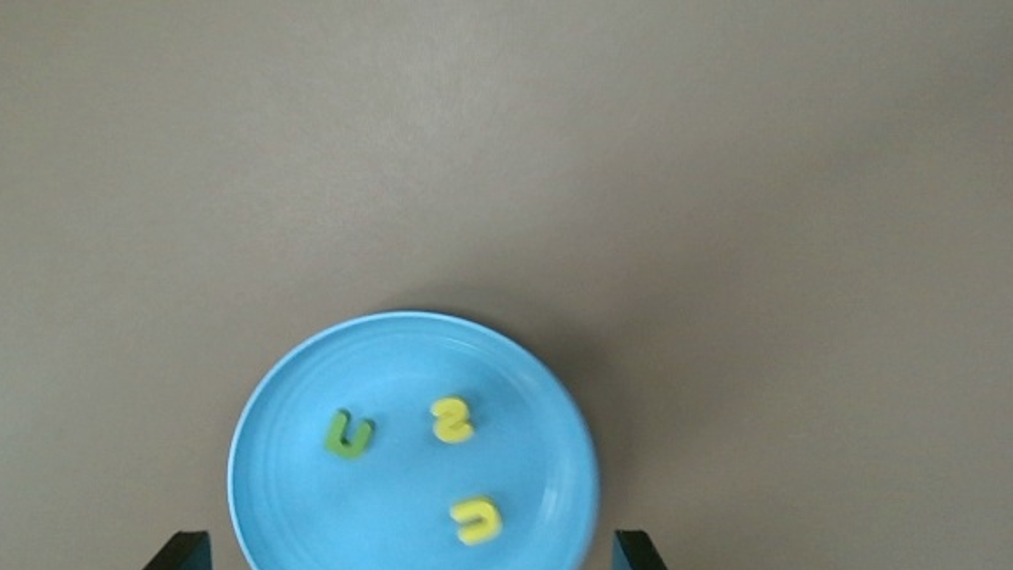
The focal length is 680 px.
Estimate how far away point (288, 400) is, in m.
0.373
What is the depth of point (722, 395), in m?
0.378
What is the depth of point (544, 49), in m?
0.352
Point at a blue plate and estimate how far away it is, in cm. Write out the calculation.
Position in the image: (353, 542)
Endpoints: (228, 485), (596, 485)
Apparent size = 596 - 228 = 368 px
Physical size ≈ 19.9 cm
Distance from the camera = focal length × physical size / apparent size = 680 × 19.9 / 368 = 36.8 cm
